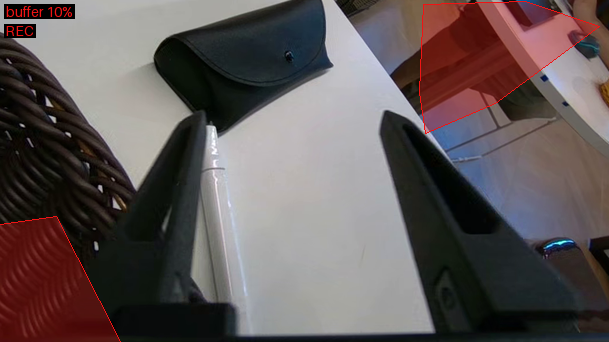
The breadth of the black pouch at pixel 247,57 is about 7 cm.
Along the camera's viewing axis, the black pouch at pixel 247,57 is 28 cm out.
